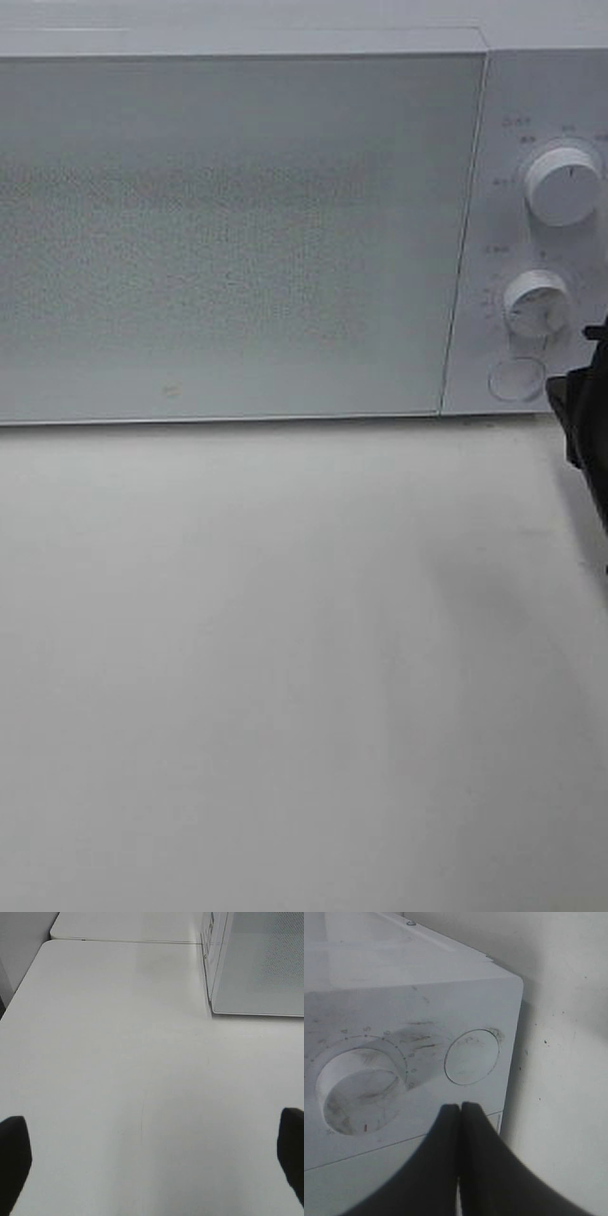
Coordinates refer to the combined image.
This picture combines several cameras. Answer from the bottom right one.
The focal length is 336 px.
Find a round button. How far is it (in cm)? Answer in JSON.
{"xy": [472, 1057], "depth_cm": 19.1}
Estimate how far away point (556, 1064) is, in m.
0.198
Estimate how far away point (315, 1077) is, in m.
0.151
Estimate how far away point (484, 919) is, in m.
0.244
